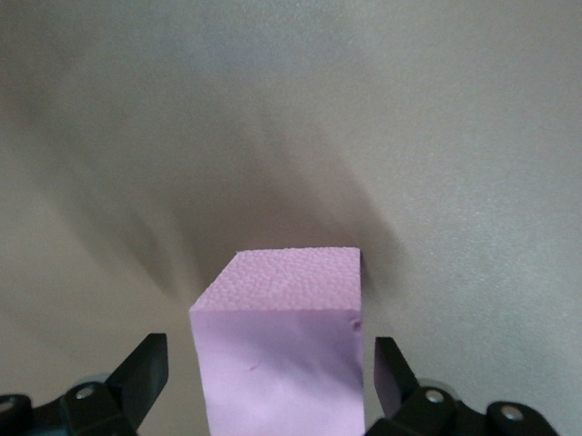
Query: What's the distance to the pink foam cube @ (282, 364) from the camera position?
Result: About 12cm
